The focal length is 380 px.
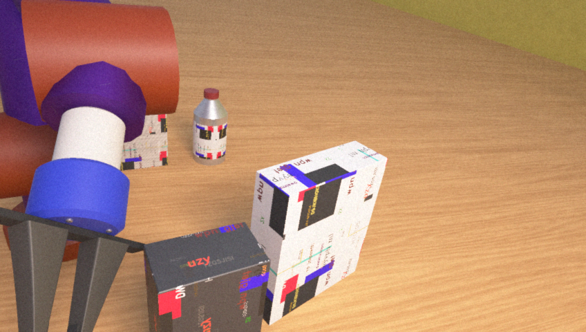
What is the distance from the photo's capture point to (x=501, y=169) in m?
0.98

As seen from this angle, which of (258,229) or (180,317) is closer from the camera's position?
(180,317)

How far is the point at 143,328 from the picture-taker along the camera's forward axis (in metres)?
0.46

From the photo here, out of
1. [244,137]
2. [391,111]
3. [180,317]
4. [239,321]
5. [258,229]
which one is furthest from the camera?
[391,111]

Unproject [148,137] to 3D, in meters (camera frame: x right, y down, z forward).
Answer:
(-0.277, -0.055, 0.735)

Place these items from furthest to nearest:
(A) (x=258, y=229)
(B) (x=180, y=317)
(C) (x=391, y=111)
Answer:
(C) (x=391, y=111) > (A) (x=258, y=229) > (B) (x=180, y=317)

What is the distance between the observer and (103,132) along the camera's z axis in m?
0.32

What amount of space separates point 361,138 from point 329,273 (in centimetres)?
56.3

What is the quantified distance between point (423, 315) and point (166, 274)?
1.264ft

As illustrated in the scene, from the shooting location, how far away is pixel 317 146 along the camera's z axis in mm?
956

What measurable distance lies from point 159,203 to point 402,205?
0.47 metres

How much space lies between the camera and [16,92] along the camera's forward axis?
0.46 m

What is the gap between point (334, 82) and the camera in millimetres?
1452

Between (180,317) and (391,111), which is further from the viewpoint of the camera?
(391,111)

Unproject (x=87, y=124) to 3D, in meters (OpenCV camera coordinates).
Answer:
(-0.171, -0.034, 0.318)

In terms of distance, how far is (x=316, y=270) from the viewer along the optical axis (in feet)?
1.65

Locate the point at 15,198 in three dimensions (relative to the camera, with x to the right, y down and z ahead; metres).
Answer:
(-0.459, 0.053, 0.632)

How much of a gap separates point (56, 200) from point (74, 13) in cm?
16.6

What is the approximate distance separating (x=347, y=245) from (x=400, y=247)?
16.8 cm

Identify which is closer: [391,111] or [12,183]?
[12,183]

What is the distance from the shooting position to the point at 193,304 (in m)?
0.31

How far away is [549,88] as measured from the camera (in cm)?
186.4

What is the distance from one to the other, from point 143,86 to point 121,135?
51 mm
